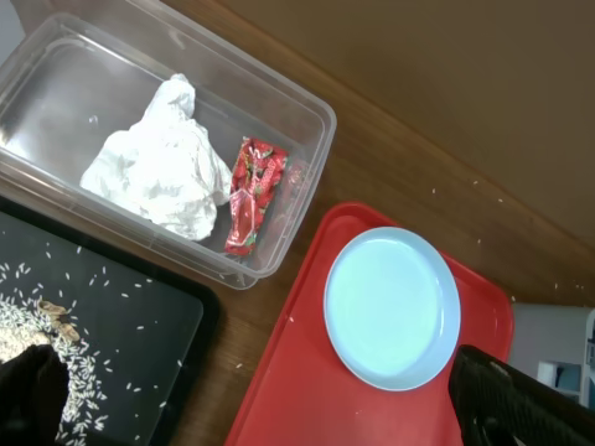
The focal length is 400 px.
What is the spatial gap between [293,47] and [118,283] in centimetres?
36.1

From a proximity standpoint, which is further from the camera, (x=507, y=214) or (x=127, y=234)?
(x=507, y=214)

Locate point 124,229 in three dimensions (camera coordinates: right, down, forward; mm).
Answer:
(-173, 7, 388)

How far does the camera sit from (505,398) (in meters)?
0.078

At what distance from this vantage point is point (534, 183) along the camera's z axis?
1.925 feet

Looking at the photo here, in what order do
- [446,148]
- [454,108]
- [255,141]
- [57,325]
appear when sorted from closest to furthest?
[57,325]
[255,141]
[454,108]
[446,148]

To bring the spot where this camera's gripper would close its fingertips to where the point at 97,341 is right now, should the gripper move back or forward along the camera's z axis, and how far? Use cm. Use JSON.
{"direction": "forward", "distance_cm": 26.7}

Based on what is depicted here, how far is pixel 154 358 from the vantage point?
14.95 inches

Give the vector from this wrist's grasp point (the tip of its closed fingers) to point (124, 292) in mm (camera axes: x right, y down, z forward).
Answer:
(-160, 35, 286)

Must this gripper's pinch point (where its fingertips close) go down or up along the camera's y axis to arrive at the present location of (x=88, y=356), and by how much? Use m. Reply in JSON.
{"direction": "down", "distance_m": 0.090}

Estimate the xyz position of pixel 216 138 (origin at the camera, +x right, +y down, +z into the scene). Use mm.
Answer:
(-93, -96, 452)

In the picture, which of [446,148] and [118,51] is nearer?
[118,51]

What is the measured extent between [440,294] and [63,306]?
429 mm

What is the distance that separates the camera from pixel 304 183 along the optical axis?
384 mm

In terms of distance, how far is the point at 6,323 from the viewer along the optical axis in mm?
335

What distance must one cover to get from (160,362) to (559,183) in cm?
55.3

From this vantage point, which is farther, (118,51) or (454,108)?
(454,108)

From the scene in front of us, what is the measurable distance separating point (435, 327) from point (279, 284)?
208 millimetres

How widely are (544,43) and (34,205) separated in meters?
0.516

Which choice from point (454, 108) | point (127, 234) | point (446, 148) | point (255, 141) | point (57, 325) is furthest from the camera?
point (446, 148)

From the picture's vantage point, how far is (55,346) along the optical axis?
0.347m

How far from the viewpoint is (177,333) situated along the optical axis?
393mm

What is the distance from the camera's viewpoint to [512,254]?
0.596 m

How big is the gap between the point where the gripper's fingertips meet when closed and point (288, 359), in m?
0.355

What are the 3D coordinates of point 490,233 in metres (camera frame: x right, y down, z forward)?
(0.267, 0.015, 0.587)

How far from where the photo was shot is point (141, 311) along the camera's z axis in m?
0.383

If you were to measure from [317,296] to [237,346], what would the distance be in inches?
4.20
